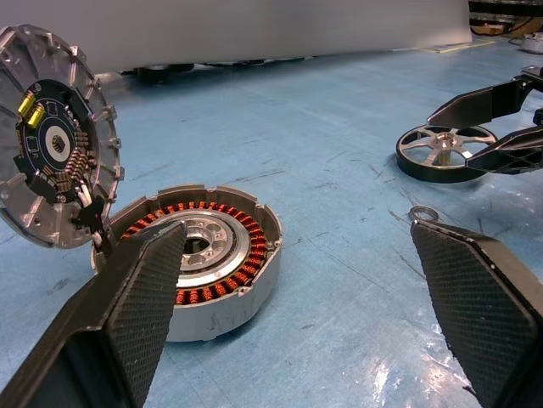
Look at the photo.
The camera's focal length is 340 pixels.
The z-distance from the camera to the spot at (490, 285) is 6.9 cm.
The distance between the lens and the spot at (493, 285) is 6.9 cm.
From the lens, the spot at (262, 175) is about 28.3 cm away.
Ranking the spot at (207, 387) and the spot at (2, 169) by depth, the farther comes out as the spot at (207, 387).
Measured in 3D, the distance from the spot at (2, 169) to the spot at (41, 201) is 1.7 cm.
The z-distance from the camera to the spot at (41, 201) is 11.8 cm.
